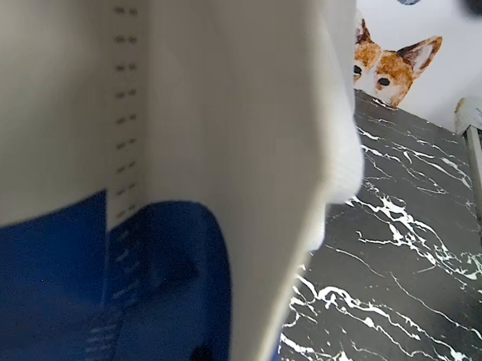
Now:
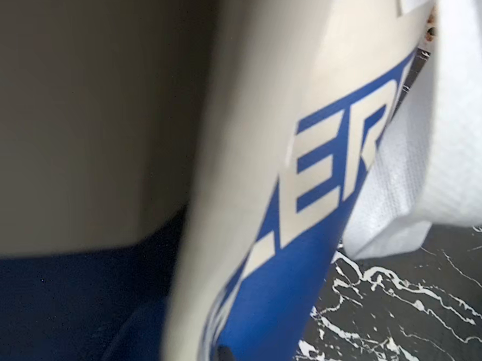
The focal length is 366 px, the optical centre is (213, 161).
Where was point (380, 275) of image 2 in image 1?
[334, 295]
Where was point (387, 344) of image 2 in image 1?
[339, 357]
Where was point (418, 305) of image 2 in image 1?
[368, 322]
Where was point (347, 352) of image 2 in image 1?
out of view
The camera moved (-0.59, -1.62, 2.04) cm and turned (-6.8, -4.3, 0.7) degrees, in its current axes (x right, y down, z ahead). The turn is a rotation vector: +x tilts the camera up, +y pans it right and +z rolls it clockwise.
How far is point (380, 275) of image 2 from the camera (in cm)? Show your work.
Same point in image 1: (334, 295)
Lens distortion: small, but non-square pixels can throw off triangulation
Estimated depth ~ 27.5 cm
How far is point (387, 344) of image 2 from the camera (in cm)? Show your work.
Same point in image 1: (339, 357)
Lens distortion: small, but non-square pixels can throw off triangulation
Estimated depth ~ 24.3 cm
